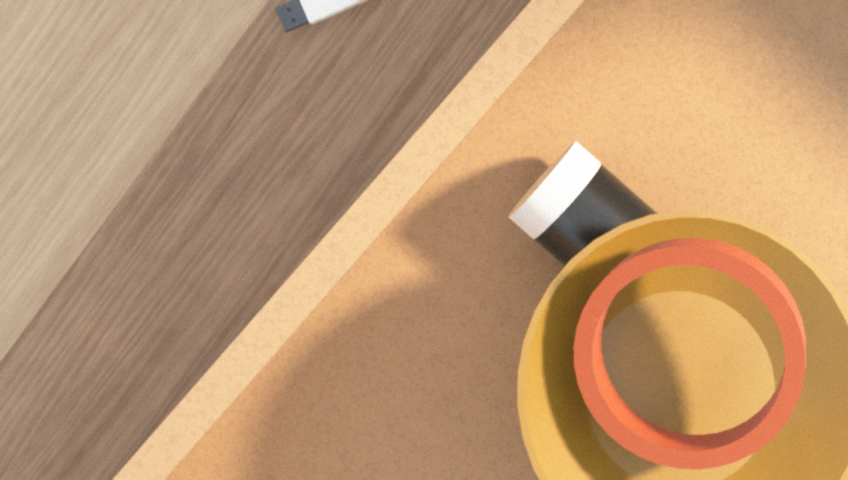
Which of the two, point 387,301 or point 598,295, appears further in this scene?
point 387,301

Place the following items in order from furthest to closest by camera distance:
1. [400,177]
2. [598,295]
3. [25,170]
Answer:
1. [25,170]
2. [598,295]
3. [400,177]

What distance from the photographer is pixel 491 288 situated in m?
0.640

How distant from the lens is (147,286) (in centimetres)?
64.3

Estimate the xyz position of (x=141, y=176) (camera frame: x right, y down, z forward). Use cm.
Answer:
(-13.3, -3.0, 64.1)

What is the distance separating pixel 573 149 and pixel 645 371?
10.2cm

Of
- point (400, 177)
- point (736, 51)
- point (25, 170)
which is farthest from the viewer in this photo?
point (25, 170)

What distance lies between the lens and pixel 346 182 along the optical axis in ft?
2.103

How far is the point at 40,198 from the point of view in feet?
5.082

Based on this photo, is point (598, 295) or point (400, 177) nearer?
point (400, 177)

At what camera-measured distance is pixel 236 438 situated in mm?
643

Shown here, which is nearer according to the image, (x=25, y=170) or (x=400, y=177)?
(x=400, y=177)

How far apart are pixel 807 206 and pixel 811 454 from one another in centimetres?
12.2

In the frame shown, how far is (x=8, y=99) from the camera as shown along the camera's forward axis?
1545 millimetres

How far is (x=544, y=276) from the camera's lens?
0.640m

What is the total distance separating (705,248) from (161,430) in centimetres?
22.0

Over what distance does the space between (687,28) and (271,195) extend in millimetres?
210

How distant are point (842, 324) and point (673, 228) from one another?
84mm

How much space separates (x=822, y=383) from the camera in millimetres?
584

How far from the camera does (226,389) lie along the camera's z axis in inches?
18.66

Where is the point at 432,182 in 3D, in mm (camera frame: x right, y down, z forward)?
(4, -27, 638)

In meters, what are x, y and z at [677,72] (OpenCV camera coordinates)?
(0.118, -0.078, 0.636)

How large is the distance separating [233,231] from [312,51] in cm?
9.2
